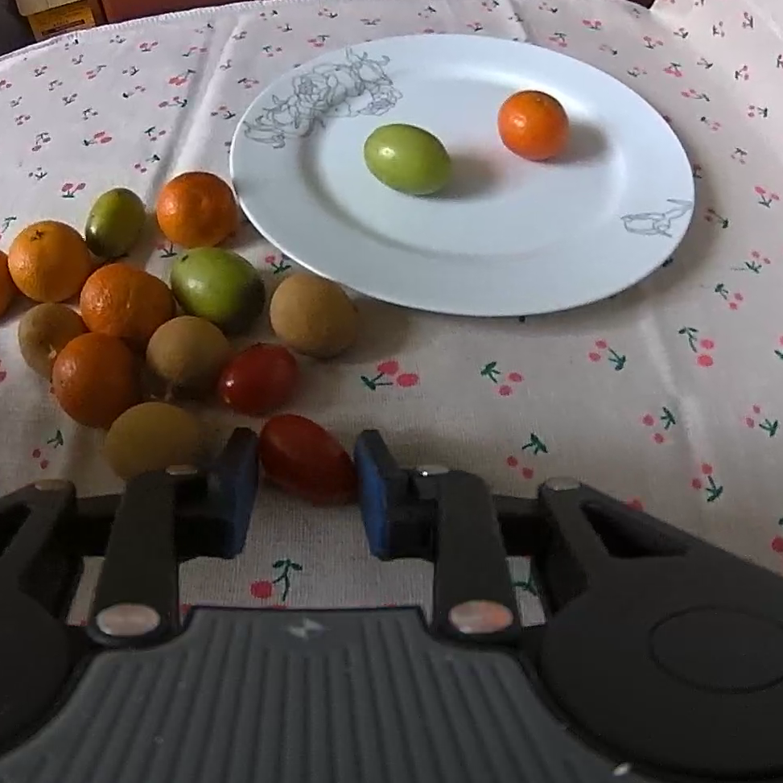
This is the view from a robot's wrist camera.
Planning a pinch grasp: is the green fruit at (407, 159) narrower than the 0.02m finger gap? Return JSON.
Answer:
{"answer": false}
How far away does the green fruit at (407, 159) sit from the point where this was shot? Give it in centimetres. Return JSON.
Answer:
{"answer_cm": 23}
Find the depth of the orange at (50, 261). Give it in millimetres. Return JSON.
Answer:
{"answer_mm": 220}
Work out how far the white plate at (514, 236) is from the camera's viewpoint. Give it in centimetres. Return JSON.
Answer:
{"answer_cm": 22}
